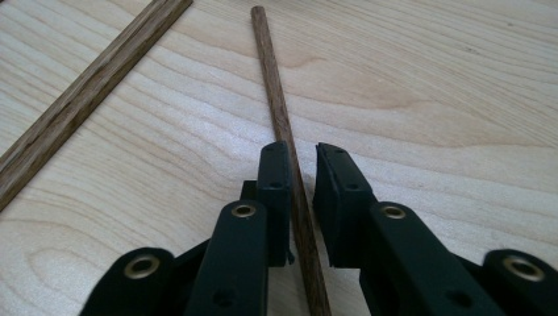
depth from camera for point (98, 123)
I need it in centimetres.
around 12.2 cm
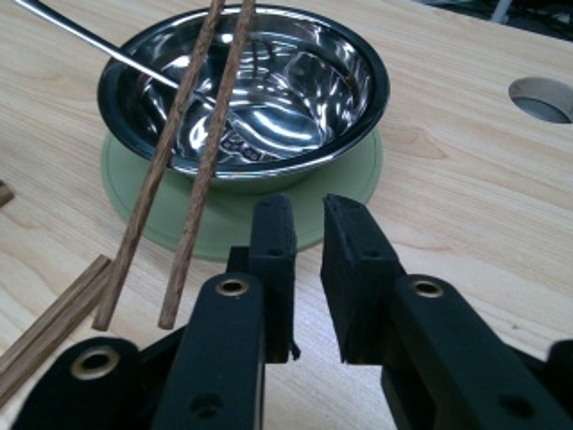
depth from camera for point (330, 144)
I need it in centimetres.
around 15.9 cm
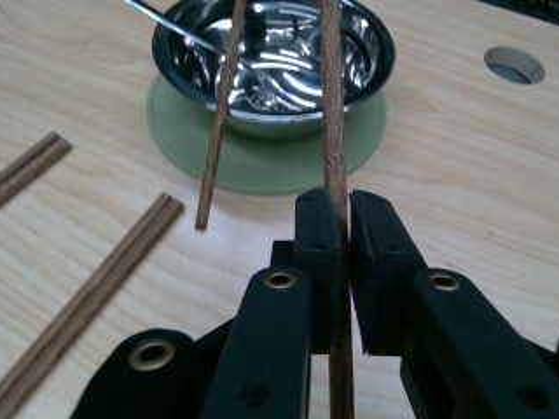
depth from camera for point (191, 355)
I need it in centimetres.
around 6.0 cm
